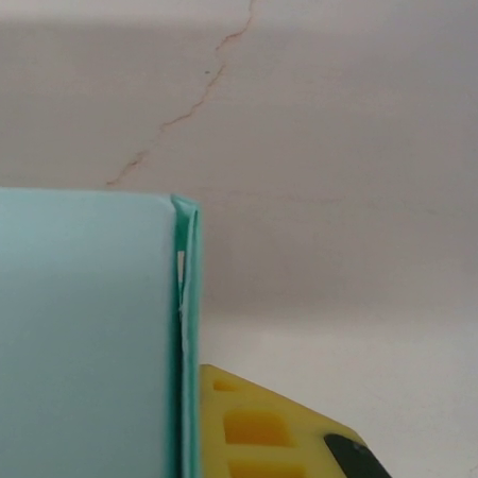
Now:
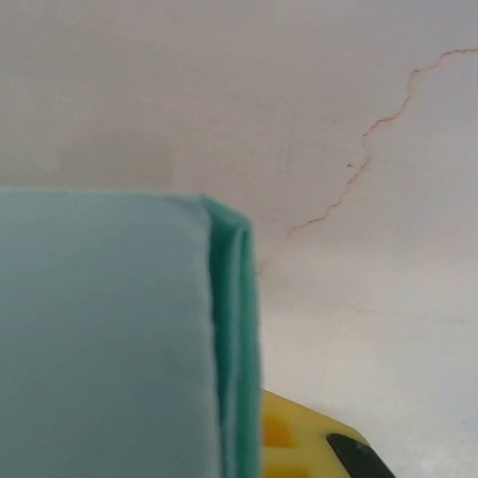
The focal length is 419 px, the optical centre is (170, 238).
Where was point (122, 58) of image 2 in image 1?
[28, 14]
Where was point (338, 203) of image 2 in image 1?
[201, 102]
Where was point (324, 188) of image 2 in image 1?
[188, 91]
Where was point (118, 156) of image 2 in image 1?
[26, 80]
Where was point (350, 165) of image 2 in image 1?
[207, 72]
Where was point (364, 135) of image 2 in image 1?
[217, 48]
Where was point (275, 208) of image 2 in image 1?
[148, 109]
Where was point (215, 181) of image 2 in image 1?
[98, 92]
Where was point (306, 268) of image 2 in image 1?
[179, 156]
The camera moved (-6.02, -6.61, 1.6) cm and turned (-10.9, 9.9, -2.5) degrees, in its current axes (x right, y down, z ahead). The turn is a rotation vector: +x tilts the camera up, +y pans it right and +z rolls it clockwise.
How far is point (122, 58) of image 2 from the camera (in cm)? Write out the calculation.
Match in image 1: (28, 14)
Lens distortion: small
Corrected for the turn = (28, 14) rotated by (10.9, -9.9, 2.5) degrees = (-73, -138)
Disparity in y = -138 - 58 = -196 px
Pixels from centre = -138 - 238 = -376 px
Depth = (focal length * move down - pixels from centre * move ahead) / disparity = (419 * (-6.61) - (-376) * 1.6) / (-196) = (-2769.59 - (-601.6)) / (-196) = -2167.99 / (-196) = 11.1 cm
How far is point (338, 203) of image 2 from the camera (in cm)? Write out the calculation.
Match in image 1: (201, 102)
Lens distortion: small
Corrected for the turn = (201, 102) rotated by (10.9, -9.9, 2.5) degrees = (136, 7)
Disparity in x = 136 - 338 = -202 px
Pixels from centre = 136 - 170 = -34 px
Depth = (focal length * move right - pixels from centre * move ahead) / disparity = (419 * (-6.02) - (-34) * 1.6) / (-202) = (-2522.38 - (-54.4)) / (-202) = -2467.98 / (-202) = 12.2 cm
